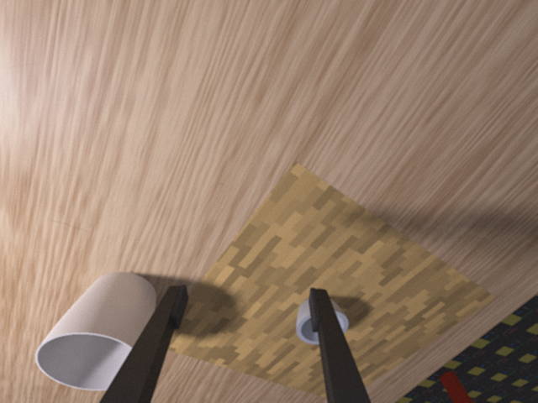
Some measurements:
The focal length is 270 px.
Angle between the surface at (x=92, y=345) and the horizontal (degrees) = 83
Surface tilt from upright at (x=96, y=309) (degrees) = 6
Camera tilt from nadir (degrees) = 30
